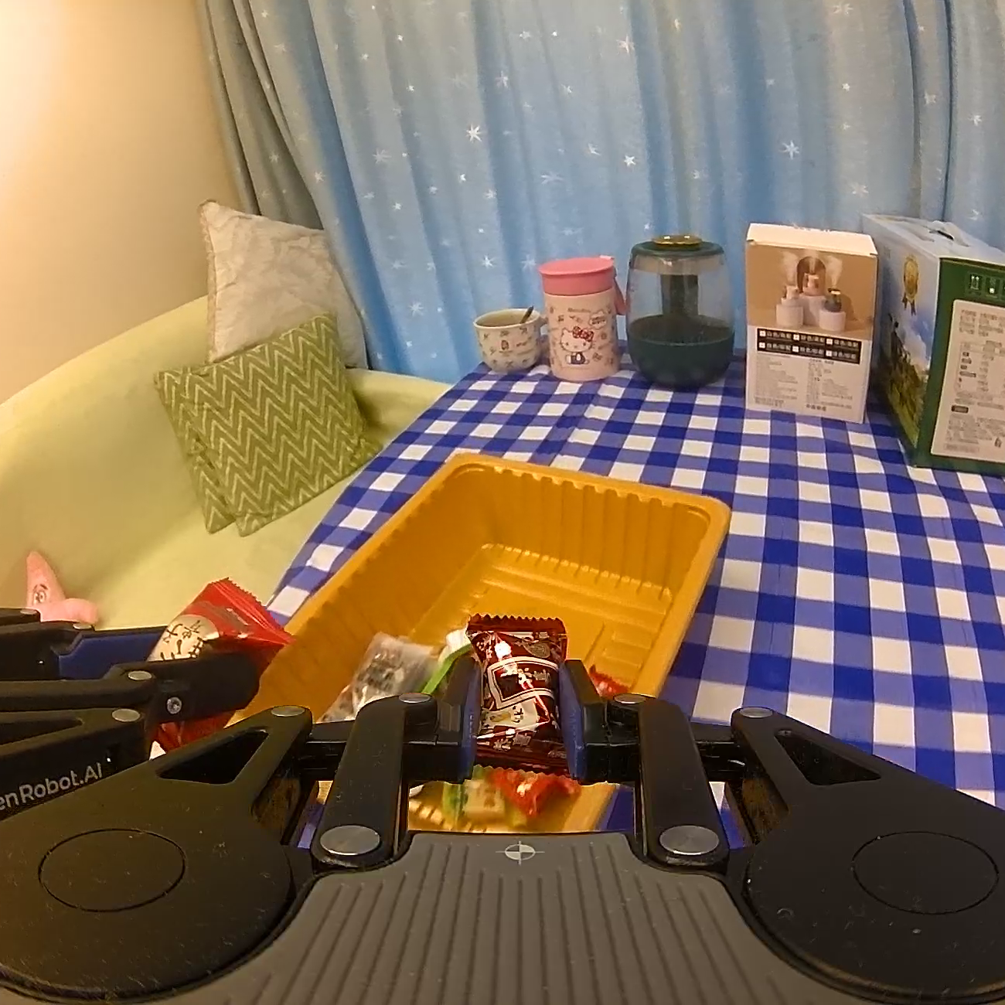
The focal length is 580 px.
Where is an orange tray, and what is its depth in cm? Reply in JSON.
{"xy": [608, 556], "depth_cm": 41.1}
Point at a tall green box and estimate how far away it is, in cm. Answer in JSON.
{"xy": [965, 315], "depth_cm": 35.0}
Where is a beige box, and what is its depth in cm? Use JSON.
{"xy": [810, 281], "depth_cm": 46.7}
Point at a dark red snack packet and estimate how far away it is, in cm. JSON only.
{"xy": [522, 654], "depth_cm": 14.7}
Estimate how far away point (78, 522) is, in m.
0.98
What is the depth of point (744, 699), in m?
0.32
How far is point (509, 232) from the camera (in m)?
0.97
